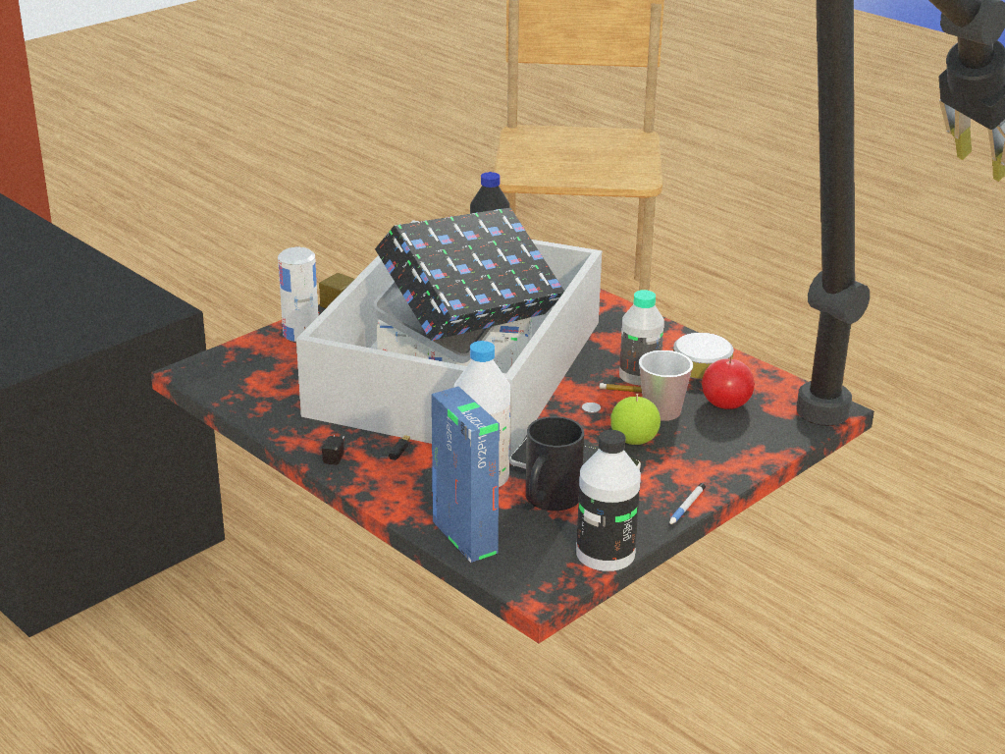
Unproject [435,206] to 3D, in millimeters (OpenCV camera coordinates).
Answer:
(-216, -548, 4922)

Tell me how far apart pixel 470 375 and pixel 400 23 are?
4980 millimetres

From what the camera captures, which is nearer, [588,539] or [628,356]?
[588,539]

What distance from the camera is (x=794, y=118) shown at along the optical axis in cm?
565.0

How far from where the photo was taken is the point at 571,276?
7.449 feet

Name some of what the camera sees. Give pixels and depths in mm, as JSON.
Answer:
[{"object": "box", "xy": [468, 272], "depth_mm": 2061}, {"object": "plug", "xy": [399, 448], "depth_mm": 1982}]

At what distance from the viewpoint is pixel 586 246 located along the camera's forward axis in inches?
184.12

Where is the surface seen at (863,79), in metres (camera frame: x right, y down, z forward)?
(1.423, -1.175, 6.034)

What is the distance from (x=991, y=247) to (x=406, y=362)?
10.538 feet

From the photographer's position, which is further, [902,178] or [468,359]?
[902,178]

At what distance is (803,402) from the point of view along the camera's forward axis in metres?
2.06

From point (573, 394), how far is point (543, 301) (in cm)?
13.6

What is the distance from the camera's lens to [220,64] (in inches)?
239.85

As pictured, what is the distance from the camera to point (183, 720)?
2.87m

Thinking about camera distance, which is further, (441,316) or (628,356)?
(628,356)

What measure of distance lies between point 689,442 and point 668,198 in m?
3.06

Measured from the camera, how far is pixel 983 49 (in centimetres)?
190.0

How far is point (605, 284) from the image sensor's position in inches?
175.60
